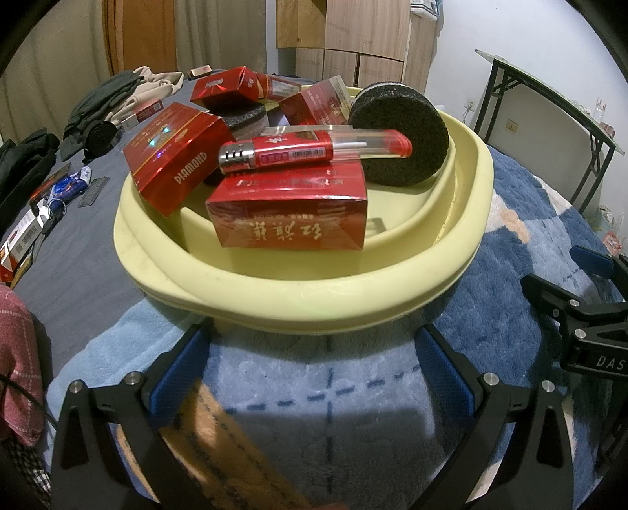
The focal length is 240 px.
Does the black round sponge at [411, 111] appear closer to the camera than the red lighter at [314, 151] in this picture? Answer: no
Is the tilted DIAMOND box at [173, 157] more distant from the camera than 20 cm? Answer: no
Is pixel [379, 221] more remote from the camera than the yellow basin at [306, 306]? Answer: yes
I want to know how far pixel [348, 189] is from the camera. [centimeters] Answer: Around 7.4 cm.
Distance from camera: which is greater, pixel [494, 263] or pixel [187, 88]? Answer: I'd go with pixel [187, 88].
